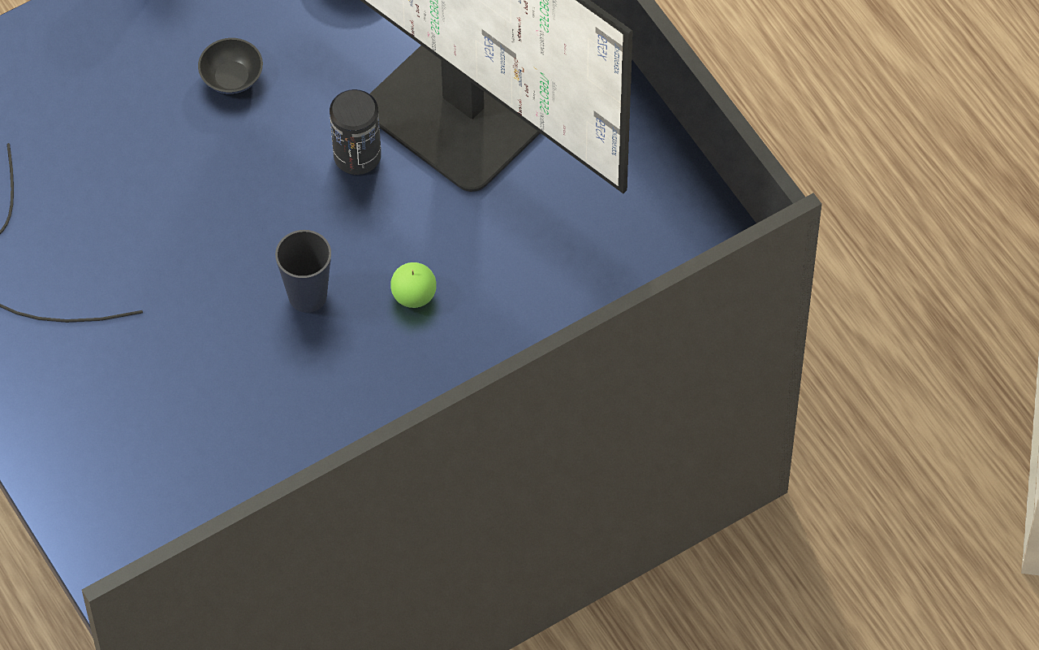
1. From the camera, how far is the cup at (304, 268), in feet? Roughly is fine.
Estimated at 17 feet.
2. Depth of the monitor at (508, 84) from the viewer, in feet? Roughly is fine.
Close to 17 feet.
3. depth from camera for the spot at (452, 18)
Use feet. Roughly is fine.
Close to 17 feet.
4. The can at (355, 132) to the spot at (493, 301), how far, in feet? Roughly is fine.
Best guess: 1 foot.
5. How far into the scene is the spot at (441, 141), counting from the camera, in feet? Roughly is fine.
Around 18 feet.
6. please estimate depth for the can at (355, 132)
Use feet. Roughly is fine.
17 feet.
